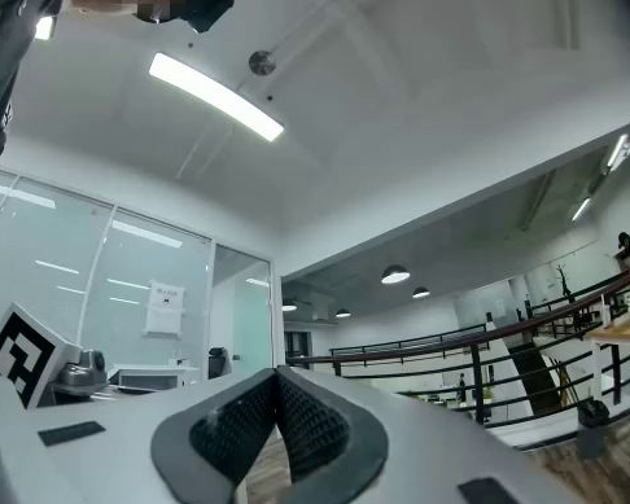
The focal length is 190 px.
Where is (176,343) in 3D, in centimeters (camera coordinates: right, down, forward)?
(-119.3, 80.4, 134.0)

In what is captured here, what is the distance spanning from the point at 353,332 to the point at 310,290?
107.50 inches

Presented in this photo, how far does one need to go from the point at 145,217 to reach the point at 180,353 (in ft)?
4.496

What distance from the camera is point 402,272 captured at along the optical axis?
3.414 meters

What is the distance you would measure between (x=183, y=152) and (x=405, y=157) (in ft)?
8.954

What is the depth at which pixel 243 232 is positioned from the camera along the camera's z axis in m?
2.499

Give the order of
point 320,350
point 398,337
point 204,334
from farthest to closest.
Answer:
point 320,350
point 398,337
point 204,334

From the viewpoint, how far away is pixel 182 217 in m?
1.848

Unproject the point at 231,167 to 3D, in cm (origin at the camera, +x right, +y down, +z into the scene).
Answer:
(-116.9, -125.4, 259.8)

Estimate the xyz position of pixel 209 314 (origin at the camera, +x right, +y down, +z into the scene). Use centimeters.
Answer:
(-103.8, 61.4, 170.0)

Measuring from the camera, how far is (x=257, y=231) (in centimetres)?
273.1

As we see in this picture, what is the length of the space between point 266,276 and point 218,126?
6.657 ft

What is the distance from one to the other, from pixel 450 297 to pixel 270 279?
5.734 m

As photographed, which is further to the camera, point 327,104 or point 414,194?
point 327,104

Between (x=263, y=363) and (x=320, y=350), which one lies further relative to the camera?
(x=320, y=350)

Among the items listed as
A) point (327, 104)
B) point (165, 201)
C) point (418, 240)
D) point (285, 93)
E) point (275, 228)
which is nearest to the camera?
point (165, 201)

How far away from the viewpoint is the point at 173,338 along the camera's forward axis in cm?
132.8

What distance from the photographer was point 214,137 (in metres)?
2.072

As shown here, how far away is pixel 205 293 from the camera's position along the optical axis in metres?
1.759

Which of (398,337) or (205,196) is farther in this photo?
(398,337)

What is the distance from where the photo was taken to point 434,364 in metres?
5.314

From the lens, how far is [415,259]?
20.024ft

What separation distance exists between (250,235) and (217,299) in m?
0.988
